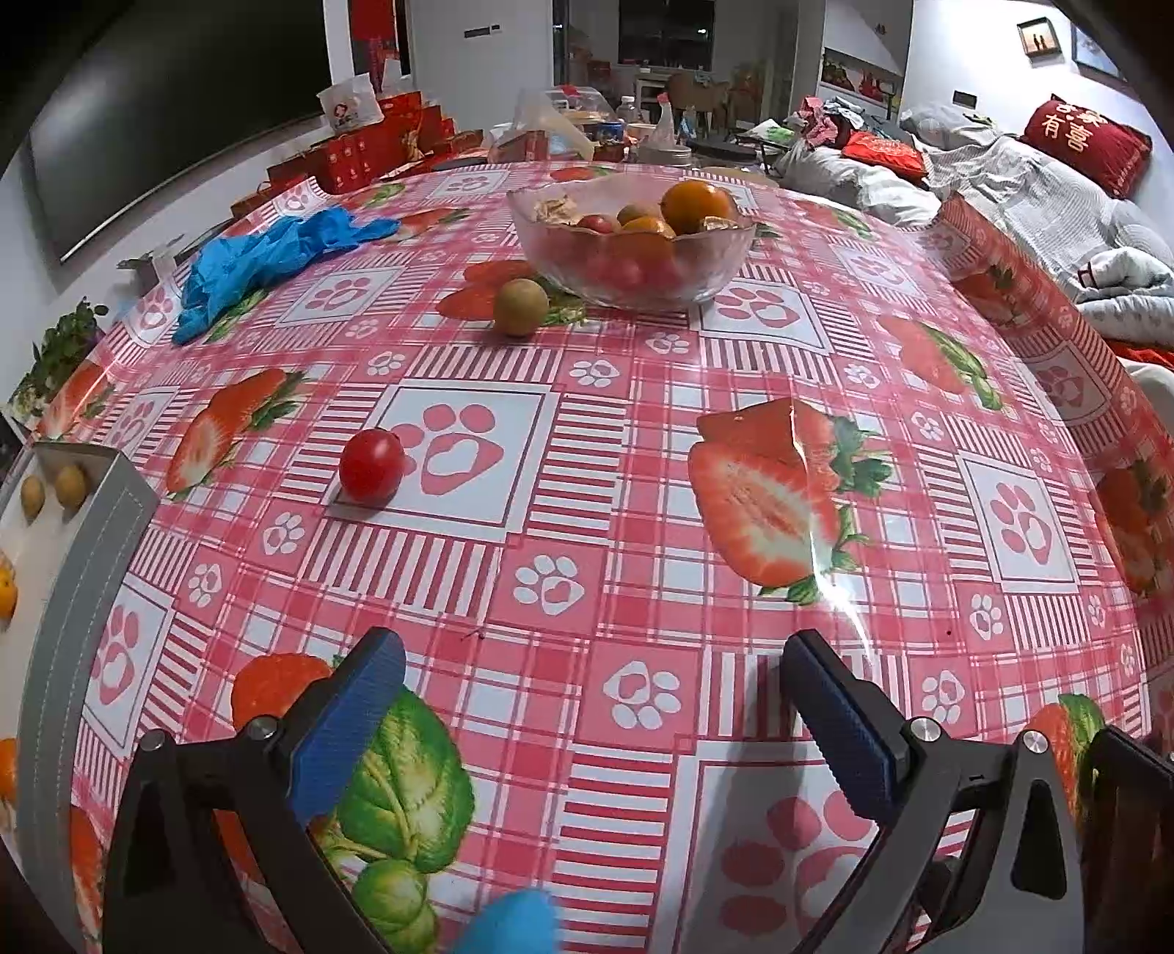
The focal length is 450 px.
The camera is 12 cm above the table.
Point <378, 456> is 2 cm above the table.
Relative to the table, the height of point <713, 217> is 4 cm.
